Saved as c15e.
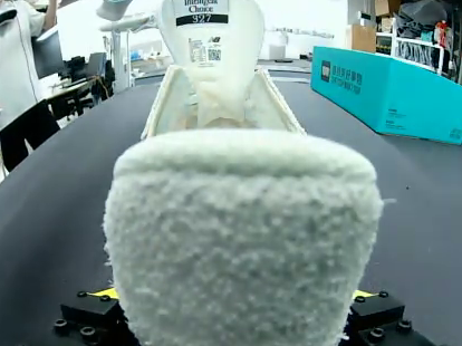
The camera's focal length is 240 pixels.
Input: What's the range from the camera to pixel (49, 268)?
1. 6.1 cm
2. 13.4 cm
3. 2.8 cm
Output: 2. 13.4 cm
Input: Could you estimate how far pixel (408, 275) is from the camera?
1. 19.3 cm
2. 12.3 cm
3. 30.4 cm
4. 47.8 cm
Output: 2. 12.3 cm
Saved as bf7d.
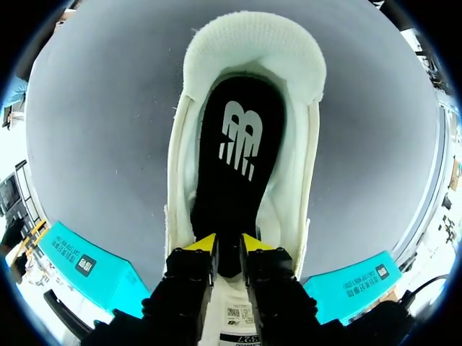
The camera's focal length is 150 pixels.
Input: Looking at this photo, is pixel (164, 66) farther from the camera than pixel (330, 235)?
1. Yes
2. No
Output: 2. No
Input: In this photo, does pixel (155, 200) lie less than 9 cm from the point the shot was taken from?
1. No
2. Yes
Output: 1. No
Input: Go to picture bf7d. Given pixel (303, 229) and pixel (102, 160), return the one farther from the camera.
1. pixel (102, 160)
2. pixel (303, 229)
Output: 1. pixel (102, 160)
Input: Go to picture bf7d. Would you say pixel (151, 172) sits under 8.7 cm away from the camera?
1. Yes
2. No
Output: 2. No
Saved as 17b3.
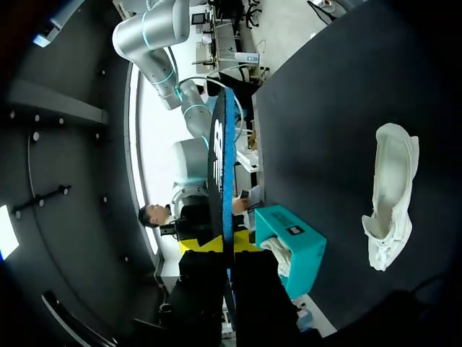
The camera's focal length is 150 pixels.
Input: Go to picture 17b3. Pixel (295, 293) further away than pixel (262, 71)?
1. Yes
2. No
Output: 2. No
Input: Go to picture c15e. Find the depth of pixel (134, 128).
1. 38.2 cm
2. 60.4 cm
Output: 1. 38.2 cm
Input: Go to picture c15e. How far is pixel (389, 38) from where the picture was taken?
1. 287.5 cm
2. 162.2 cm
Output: 1. 287.5 cm
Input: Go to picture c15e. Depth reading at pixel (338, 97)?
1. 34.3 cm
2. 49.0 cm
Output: 2. 49.0 cm
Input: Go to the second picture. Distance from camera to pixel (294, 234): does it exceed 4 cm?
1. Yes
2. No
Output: 1. Yes
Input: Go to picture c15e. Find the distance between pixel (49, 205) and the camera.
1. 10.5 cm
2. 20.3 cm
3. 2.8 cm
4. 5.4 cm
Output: 2. 20.3 cm
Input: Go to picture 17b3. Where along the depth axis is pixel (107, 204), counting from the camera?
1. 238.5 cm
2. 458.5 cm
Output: 1. 238.5 cm
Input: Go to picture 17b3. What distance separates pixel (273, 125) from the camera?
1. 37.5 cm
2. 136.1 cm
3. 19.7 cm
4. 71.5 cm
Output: 4. 71.5 cm
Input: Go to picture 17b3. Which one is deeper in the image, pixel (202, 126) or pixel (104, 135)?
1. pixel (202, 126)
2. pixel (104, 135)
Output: 2. pixel (104, 135)
